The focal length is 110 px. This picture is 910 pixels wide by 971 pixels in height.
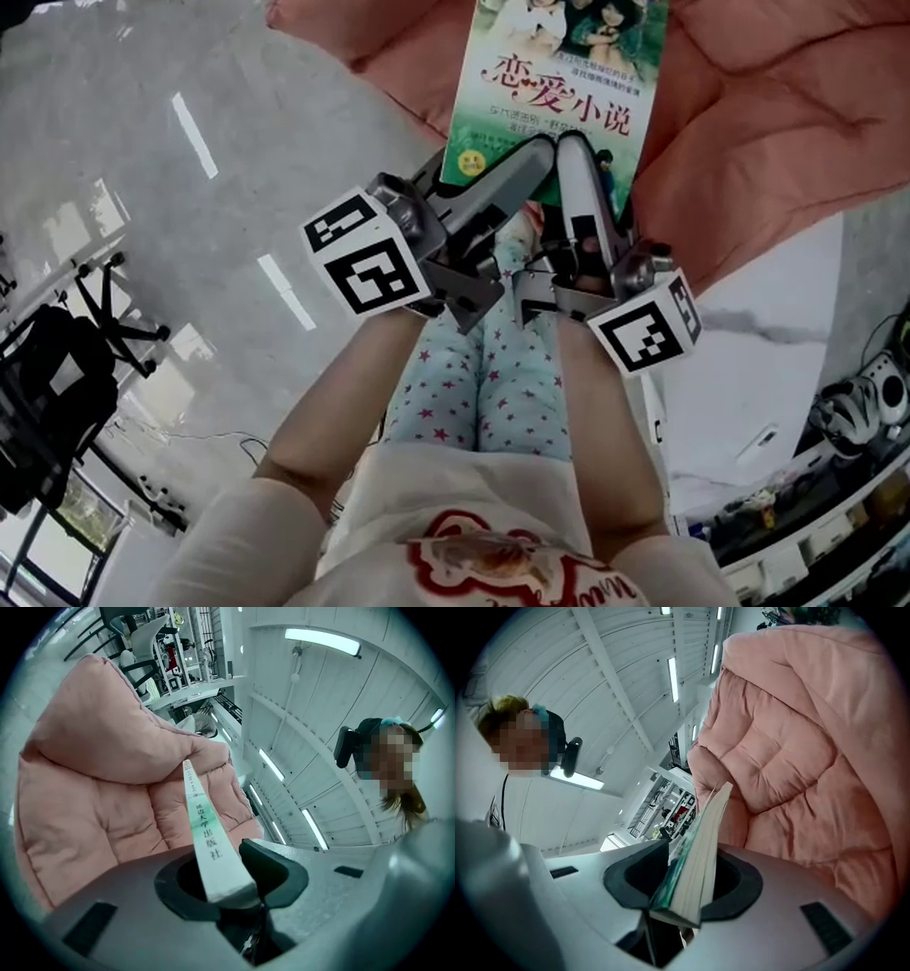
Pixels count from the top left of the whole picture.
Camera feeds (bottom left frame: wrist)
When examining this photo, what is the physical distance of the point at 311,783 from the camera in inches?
92.91

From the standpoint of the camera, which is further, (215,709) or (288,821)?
(215,709)

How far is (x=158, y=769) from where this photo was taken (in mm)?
291

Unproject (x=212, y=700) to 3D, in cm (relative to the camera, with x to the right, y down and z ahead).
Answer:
(-88.6, -487.2, 502.9)

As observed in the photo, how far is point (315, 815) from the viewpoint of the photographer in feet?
8.446

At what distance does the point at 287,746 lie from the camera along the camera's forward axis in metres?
2.691

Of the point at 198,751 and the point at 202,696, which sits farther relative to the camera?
the point at 202,696

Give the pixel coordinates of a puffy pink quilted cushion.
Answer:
(99, 763)

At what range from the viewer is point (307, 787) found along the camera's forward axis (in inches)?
100.89

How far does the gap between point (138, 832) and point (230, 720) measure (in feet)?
18.829

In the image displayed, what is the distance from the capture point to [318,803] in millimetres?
2321

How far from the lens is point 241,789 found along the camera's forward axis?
25.93 inches

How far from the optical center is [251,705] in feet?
10.329

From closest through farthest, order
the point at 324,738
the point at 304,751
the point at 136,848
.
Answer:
the point at 136,848 < the point at 324,738 < the point at 304,751

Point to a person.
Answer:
(401, 803)

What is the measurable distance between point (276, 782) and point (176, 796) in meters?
3.984

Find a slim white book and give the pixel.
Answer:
(202, 825)

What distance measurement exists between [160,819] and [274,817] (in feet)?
17.563

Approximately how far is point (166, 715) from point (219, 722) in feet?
12.497

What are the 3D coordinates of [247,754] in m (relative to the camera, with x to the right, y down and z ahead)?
(0.871, -1.579, 4.979)
